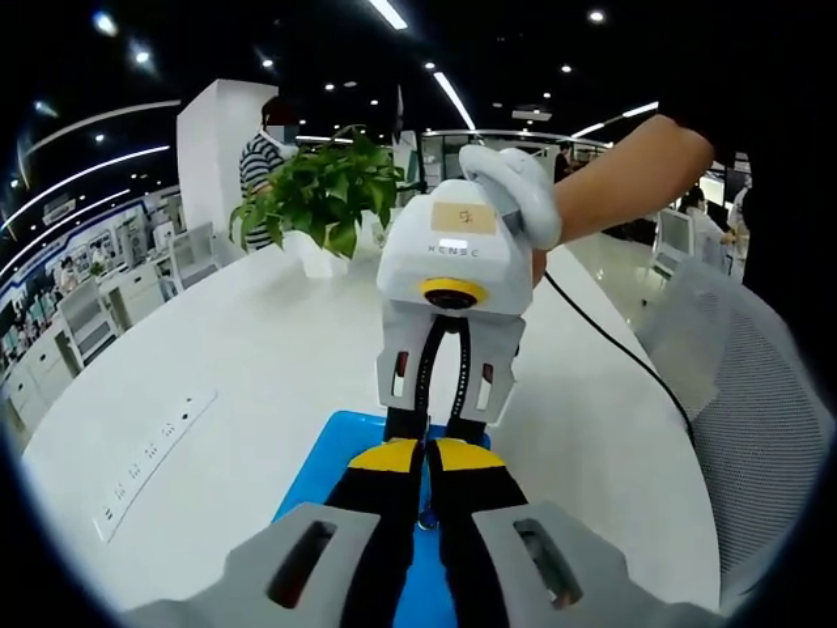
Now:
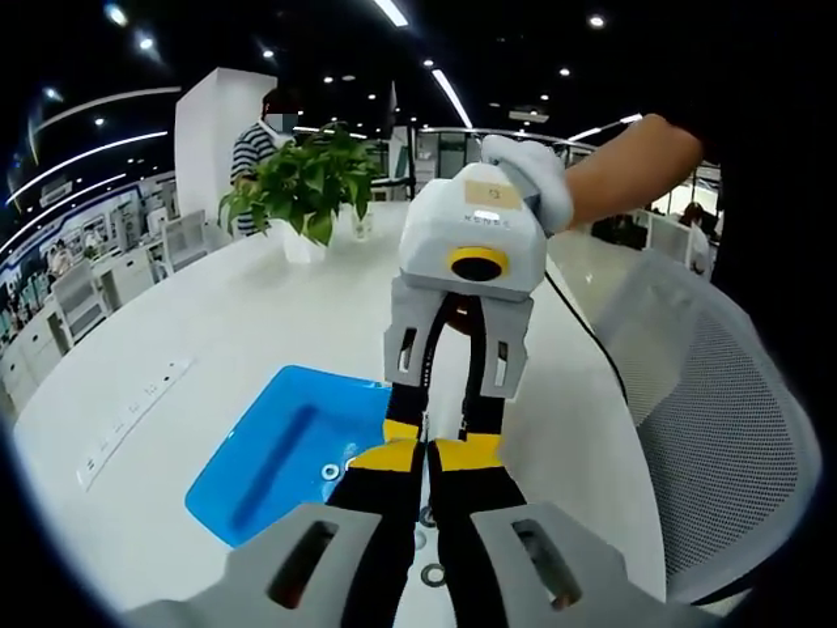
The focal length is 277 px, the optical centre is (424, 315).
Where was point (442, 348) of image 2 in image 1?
hidden
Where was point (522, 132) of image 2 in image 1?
[525, 132]
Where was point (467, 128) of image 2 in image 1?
[470, 130]
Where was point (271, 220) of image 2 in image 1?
[286, 232]
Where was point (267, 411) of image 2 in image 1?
[319, 465]
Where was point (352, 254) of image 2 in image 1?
[376, 266]
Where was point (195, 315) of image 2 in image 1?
[210, 339]
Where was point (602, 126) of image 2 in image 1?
[605, 121]
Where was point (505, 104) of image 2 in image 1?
[508, 103]
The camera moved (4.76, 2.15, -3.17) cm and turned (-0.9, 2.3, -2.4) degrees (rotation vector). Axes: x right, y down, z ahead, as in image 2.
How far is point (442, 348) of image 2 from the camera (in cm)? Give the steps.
In image 1: hidden, so can't triangulate
Estimated depth ≈ 35.0 cm
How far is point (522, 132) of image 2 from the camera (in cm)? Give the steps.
In image 1: (525, 132)
Lens distortion: too large to triangulate
Estimated depth ≈ 463.3 cm
